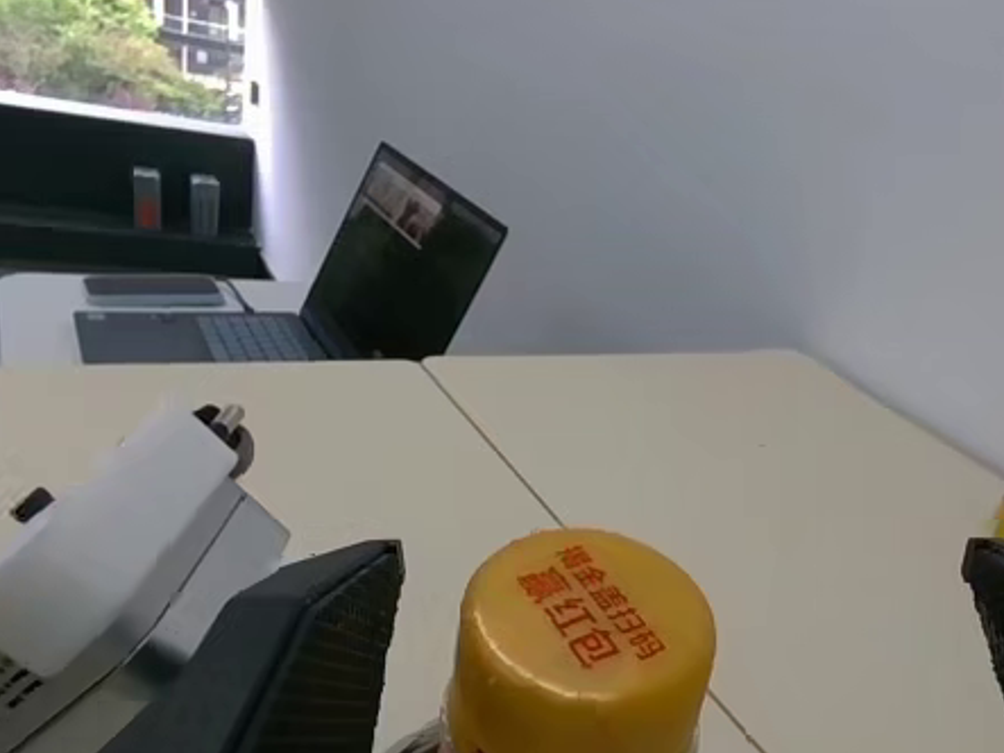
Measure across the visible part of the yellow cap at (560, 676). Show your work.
Real size ~ 2.3 cm
Opposite edges: (455, 661), (704, 697)
Size in pixels = sqrt((704 - 455)**2 + (697 - 661)**2) = 252 px
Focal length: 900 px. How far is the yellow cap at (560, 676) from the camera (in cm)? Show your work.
Distance from the camera = focal length * real size / size in pixels = 900 * 2.3 / 252 = 8.2 cm
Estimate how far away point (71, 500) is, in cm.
9.5
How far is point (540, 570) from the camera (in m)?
0.088
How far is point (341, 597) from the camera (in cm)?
8.4
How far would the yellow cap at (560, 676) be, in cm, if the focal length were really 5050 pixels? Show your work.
Distance from the camera = focal length * real size / size in pixels = 5050 * 2.3 / 252 = 46.1 cm
